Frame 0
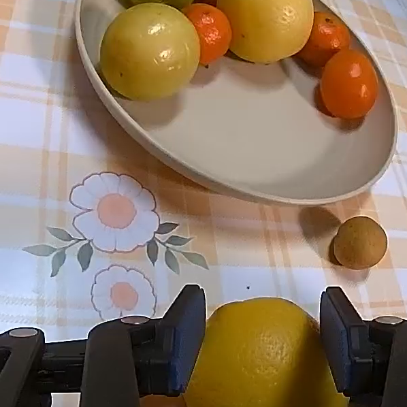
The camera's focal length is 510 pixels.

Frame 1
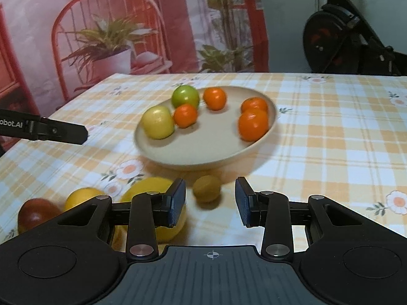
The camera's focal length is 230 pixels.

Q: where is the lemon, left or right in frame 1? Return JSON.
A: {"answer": "left"}
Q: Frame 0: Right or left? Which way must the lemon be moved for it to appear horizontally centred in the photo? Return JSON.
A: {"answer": "left"}
